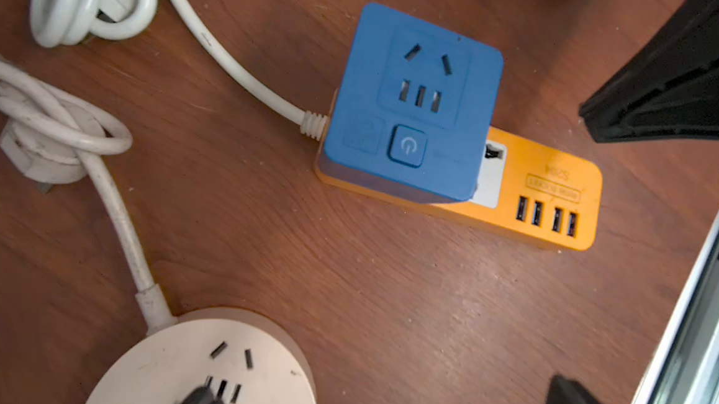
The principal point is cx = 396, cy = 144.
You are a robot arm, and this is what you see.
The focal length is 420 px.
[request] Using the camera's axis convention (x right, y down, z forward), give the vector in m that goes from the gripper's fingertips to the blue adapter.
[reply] (0.008, -0.067, 0.062)
